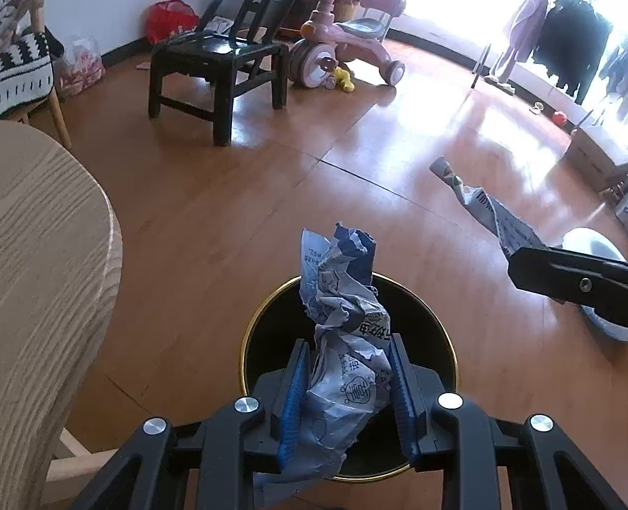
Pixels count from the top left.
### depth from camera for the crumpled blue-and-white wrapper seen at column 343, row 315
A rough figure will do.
Close to 11 centimeters.

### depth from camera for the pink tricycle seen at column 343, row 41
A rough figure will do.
Close to 113 centimeters.

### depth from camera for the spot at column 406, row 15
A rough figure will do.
Close to 217 centimeters.

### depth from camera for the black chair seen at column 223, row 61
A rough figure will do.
Close to 72 centimeters.

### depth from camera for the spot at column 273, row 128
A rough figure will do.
Close to 99 centimeters.

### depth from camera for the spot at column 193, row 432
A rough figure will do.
Close to 7 centimeters.

